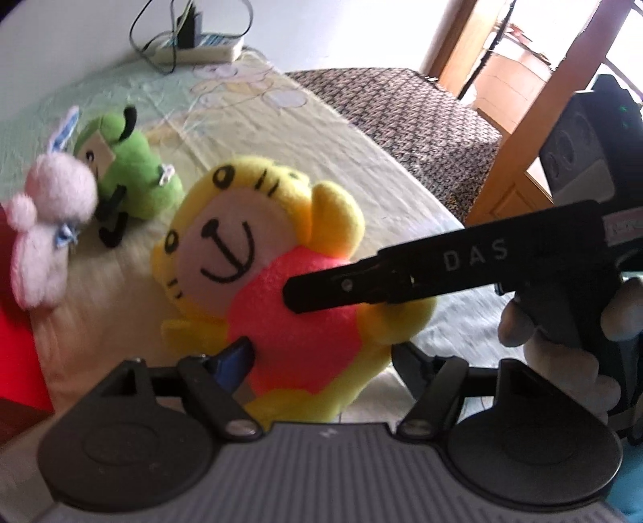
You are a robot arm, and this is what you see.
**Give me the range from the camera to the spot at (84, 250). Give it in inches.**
8.0 in.

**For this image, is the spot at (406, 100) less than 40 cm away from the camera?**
No.

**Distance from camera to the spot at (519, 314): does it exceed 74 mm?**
Yes.

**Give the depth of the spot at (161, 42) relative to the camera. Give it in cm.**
38.6 cm.

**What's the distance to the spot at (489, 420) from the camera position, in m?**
0.059 m.

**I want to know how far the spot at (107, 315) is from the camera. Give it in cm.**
18.5 cm.

